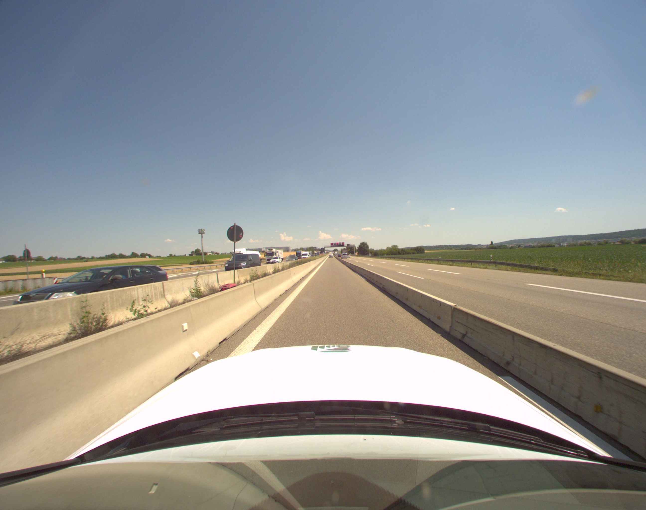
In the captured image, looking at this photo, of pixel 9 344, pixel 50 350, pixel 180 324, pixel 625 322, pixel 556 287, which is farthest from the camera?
pixel 556 287

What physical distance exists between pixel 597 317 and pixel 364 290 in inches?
255

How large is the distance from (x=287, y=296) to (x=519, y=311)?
275 inches

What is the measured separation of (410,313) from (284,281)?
6227 millimetres

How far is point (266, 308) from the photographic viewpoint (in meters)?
6.97

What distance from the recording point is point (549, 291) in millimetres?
9347

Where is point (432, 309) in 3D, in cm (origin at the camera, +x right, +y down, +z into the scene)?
(237, 124, 546)

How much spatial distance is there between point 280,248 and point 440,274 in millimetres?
53653

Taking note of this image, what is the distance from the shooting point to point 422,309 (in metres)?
5.95

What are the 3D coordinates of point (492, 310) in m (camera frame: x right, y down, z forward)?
(4.28, 1.46, 6.26)

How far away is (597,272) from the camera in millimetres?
13876

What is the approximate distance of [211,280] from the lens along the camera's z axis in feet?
34.2

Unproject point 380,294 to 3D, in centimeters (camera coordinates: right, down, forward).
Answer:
(199, 151, 913)

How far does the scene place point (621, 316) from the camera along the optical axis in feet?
18.4

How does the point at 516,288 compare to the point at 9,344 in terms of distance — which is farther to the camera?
the point at 516,288

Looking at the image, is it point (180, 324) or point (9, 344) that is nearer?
point (180, 324)

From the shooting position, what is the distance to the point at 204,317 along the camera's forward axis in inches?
157

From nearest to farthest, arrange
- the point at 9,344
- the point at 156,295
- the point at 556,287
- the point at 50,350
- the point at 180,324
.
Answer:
the point at 50,350
the point at 180,324
the point at 9,344
the point at 156,295
the point at 556,287

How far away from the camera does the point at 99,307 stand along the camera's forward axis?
528 cm

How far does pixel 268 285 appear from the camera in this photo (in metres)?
8.13

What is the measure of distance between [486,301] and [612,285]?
8.14 m

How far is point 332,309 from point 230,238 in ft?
21.7
